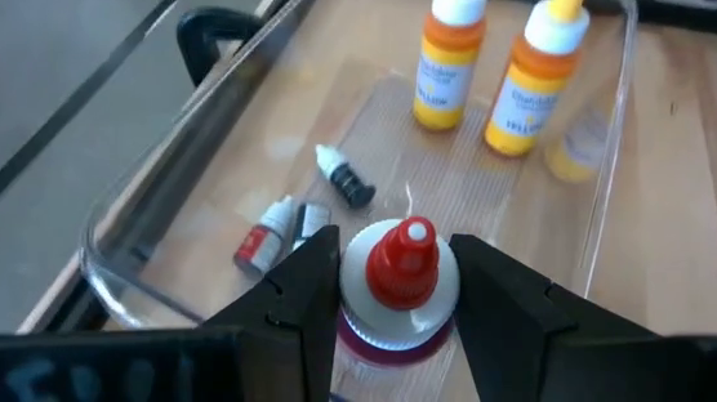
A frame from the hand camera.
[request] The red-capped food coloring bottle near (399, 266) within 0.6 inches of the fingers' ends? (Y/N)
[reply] N
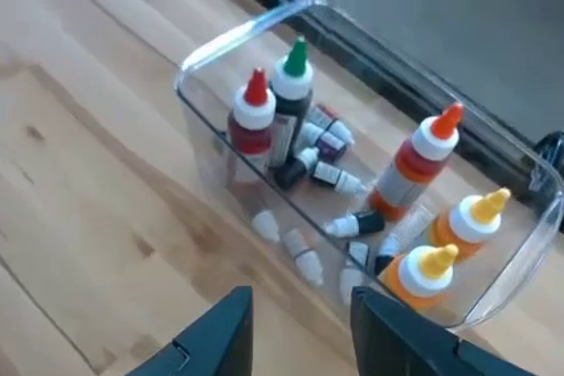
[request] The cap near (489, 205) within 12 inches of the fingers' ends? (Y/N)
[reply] Y
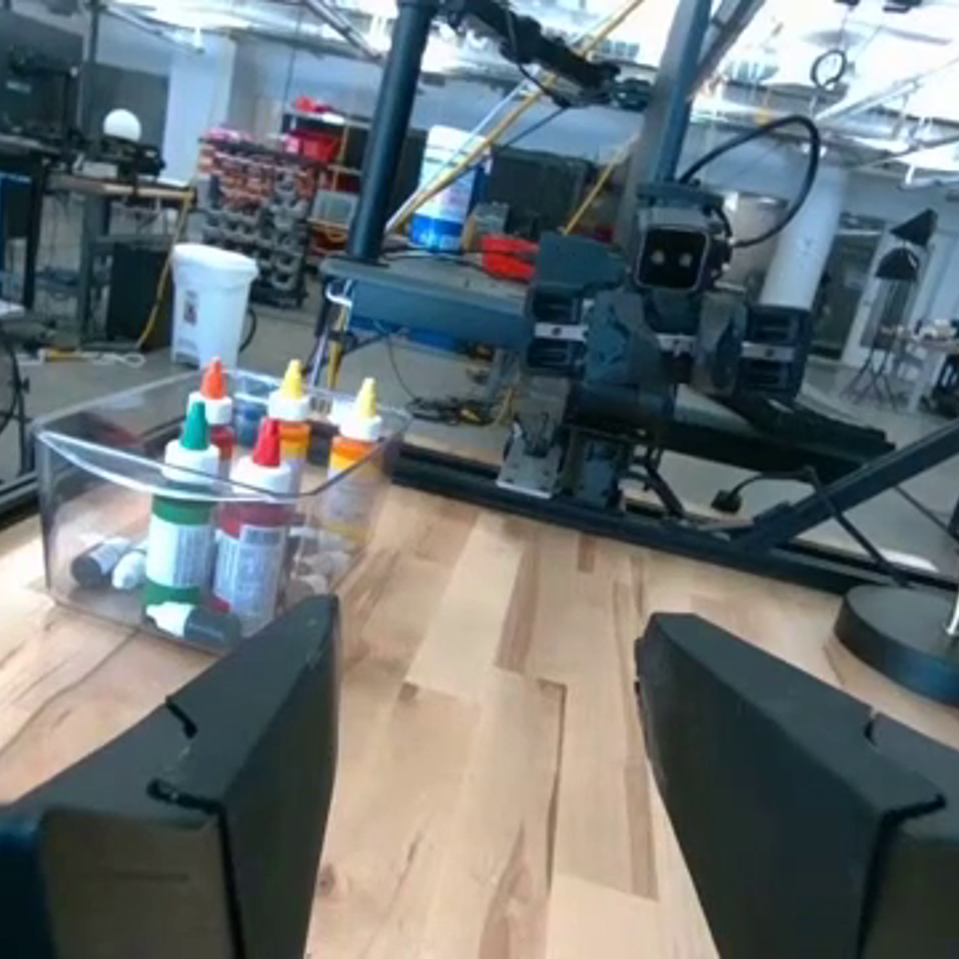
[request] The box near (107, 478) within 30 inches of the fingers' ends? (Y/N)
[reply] Y
